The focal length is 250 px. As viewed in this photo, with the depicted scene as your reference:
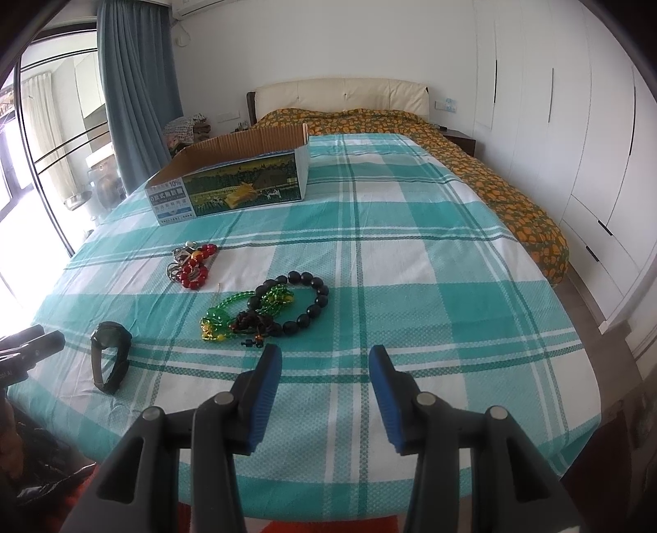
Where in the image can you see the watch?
(110, 354)

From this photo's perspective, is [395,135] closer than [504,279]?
No

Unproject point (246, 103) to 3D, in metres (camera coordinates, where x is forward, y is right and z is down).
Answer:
(1.977, -0.783, -1.812)

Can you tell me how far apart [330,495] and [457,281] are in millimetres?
223

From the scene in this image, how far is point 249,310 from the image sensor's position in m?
0.212

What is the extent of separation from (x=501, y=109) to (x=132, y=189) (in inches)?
128.44

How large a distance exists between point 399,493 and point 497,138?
276.5cm

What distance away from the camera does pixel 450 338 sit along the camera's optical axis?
19.1 cm

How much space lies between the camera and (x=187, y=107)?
192.4 centimetres

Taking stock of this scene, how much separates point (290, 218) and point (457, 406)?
30.3cm

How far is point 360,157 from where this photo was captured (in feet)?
1.701

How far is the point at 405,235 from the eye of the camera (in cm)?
29.7

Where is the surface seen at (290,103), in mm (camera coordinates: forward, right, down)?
(1876, -307, -1655)

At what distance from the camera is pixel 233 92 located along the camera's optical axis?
1.868 metres

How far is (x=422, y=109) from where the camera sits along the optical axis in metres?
1.869

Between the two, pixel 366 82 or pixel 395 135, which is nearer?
pixel 395 135

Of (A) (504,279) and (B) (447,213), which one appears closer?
(A) (504,279)

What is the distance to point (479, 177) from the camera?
3.585ft

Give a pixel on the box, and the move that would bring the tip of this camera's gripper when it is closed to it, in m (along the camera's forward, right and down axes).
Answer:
(229, 184), offset (0.218, -0.145, -0.189)
